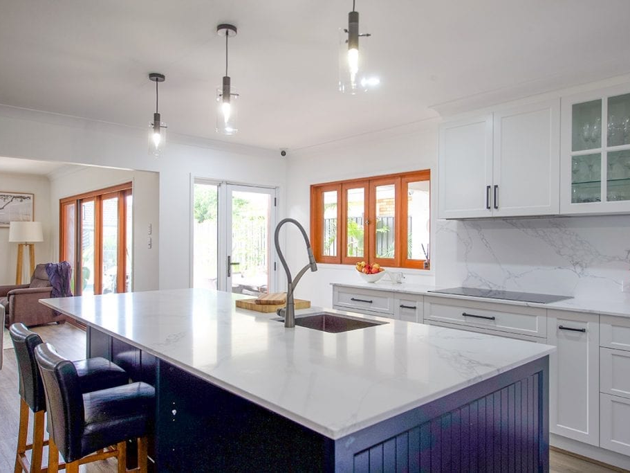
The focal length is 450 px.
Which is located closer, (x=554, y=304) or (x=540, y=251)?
(x=554, y=304)

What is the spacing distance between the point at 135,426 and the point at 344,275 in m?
3.51

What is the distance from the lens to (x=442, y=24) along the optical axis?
91.8 inches

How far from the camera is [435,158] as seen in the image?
4.15m

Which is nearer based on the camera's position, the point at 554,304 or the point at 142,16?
the point at 142,16

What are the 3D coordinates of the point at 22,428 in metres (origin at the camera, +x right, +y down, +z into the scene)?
(-1.43, 0.94, 2.21)

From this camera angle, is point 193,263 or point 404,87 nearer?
point 404,87

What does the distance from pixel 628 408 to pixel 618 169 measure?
1.39 m

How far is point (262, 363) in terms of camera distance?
1395 mm

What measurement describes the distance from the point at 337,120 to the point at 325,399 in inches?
135

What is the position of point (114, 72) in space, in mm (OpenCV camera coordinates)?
(-1333, -1089, 3010)

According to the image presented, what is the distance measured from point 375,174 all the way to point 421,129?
69cm

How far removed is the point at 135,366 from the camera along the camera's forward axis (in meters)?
2.28

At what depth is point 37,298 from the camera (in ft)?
21.3

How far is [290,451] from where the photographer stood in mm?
1205

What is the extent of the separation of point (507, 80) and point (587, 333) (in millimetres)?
1713

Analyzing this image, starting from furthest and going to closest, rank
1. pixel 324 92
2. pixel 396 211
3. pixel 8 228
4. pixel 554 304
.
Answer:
pixel 8 228 → pixel 396 211 → pixel 324 92 → pixel 554 304

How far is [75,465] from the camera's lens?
1.69m

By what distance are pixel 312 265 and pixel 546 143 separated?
6.78 ft

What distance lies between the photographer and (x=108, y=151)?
4.35 metres

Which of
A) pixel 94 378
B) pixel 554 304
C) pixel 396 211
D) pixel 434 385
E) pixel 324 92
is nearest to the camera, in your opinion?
pixel 434 385

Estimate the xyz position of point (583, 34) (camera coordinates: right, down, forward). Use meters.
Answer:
(1.43, -1.08, 2.42)

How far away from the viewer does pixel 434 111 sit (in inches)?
152
